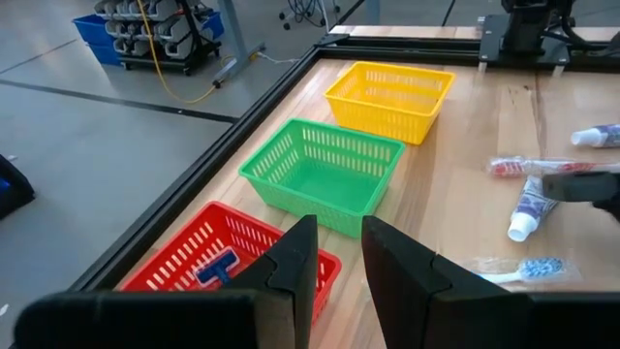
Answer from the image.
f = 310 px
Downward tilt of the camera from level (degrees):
43
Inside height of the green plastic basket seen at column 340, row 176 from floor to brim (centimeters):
6
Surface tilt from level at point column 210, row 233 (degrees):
72
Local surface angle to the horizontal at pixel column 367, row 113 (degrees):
81
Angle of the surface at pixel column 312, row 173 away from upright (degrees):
88
